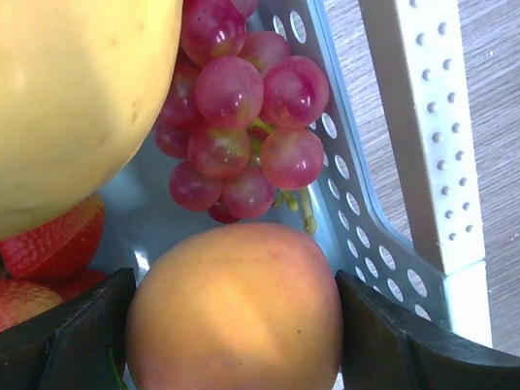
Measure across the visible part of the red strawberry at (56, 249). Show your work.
Actual size ≈ 2.8 cm
Edges: (10, 273), (102, 226)
Size in pixels = √((102 - 10)² + (273 - 226)²) = 103 px
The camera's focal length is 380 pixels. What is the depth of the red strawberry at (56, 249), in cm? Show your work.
Depth = focal length × actual size / size in pixels = 380 × 2.8 / 103 = 10.3 cm
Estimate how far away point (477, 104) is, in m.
0.162
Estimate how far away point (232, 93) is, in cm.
9.6
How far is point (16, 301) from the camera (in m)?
0.095
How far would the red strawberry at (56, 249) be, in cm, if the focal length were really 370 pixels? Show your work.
Depth = focal length × actual size / size in pixels = 370 × 2.8 / 103 = 10.1 cm
